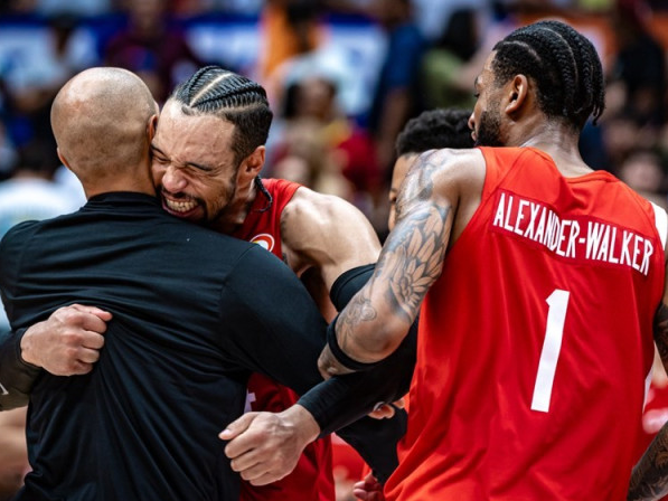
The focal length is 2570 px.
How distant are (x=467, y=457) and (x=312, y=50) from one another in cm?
1620

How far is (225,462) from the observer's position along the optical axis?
7564mm

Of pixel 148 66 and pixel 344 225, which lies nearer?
pixel 344 225

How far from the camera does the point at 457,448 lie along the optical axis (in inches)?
270

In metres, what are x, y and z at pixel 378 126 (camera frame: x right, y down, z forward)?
(0.38, -1.05, 21.90)

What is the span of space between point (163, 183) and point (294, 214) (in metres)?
0.67

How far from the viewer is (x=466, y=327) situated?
22.5 feet

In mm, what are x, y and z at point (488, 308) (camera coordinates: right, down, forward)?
(408, 152, 6791)

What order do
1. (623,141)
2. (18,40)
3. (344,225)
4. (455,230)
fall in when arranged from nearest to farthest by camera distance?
(455,230), (344,225), (623,141), (18,40)

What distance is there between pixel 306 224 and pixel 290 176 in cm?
994

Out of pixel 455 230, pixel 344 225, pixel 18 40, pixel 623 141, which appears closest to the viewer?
pixel 455 230

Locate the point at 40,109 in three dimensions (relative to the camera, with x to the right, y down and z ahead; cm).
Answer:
(-262, -126, 2297)

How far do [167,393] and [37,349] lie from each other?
45 cm

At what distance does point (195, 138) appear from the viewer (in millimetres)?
7733

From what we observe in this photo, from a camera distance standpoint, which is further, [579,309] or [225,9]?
[225,9]

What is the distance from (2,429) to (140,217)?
5118mm

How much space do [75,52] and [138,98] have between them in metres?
16.4

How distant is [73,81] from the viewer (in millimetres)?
8043

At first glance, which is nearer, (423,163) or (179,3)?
(423,163)

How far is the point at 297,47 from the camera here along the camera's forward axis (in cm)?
2299

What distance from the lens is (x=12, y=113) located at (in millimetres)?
23906

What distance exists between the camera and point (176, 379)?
24.5ft

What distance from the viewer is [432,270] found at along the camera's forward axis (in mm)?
6753
